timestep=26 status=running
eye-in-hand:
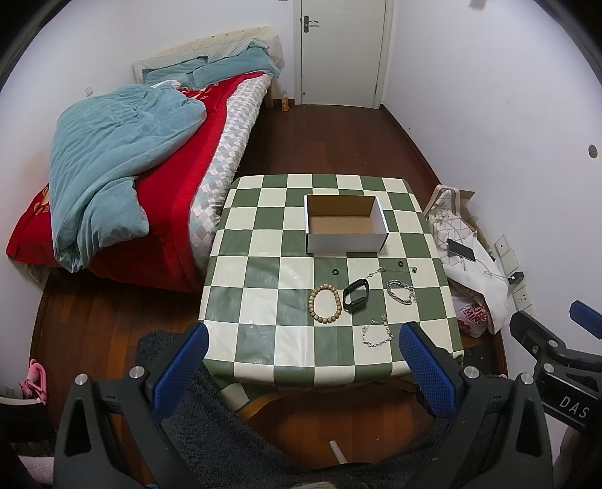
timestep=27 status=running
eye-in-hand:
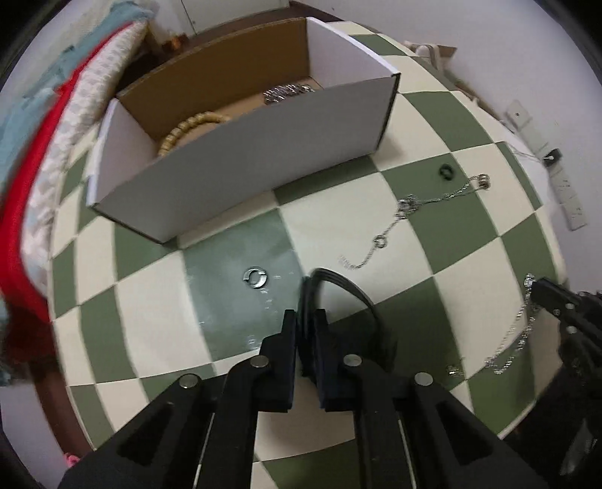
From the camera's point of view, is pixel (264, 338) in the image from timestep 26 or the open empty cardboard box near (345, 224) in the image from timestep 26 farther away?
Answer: The open empty cardboard box near (345, 224) in the image from timestep 26.
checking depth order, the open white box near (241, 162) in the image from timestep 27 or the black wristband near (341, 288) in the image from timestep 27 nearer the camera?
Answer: The open white box.
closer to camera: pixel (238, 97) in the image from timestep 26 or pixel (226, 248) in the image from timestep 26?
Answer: Pixel (226, 248) in the image from timestep 26.
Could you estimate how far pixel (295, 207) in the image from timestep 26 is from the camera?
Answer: 60.4 cm.
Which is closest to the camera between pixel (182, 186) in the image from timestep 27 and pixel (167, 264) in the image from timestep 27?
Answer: Pixel (182, 186) in the image from timestep 27.
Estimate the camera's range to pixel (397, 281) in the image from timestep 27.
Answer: 13.1 cm.
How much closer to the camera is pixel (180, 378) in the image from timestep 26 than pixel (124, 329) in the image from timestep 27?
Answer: 5.9 cm.
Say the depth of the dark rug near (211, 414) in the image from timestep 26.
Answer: 29.2 cm.
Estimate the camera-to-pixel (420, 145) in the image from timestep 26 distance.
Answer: 144.7 cm.
